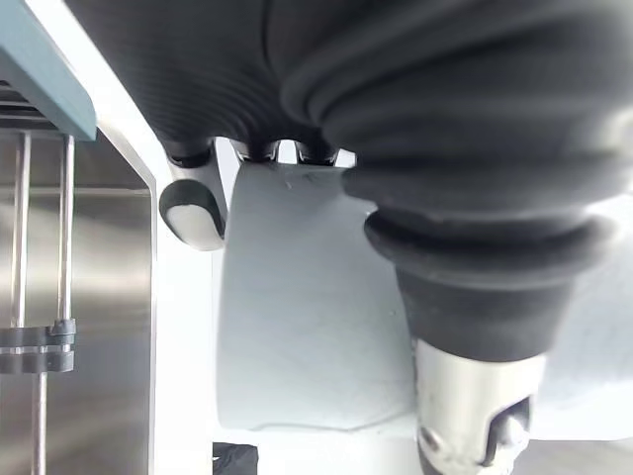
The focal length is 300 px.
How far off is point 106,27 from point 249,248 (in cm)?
5.6

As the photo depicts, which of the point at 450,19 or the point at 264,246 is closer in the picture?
the point at 450,19

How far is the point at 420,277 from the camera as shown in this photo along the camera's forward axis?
0.206ft

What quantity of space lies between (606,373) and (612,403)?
1.5cm

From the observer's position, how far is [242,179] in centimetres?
9.6

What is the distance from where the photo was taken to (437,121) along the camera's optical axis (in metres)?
0.049

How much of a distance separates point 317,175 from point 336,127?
31mm

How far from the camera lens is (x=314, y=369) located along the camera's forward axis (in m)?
0.087

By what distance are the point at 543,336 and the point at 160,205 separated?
0.118 metres

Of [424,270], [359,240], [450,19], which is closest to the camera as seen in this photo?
[450,19]

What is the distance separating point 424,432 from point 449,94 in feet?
0.263

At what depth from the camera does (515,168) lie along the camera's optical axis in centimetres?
5.0

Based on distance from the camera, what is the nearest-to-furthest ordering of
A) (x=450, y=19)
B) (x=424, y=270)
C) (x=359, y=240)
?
(x=450, y=19)
(x=424, y=270)
(x=359, y=240)

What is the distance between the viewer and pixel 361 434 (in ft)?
0.301

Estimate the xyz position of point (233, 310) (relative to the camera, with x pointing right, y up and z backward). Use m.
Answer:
(-0.026, -0.019, -0.086)

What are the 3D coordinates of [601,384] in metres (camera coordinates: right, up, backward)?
(0.081, -0.041, -0.087)

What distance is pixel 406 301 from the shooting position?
7.2cm

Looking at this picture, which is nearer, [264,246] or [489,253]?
[489,253]

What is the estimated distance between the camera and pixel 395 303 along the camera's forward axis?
0.084 m

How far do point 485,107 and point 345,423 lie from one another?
0.088 m

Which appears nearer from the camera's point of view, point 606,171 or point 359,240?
point 606,171

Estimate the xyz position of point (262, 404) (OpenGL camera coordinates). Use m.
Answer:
(-0.018, -0.046, -0.087)

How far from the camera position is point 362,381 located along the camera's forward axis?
8.8cm
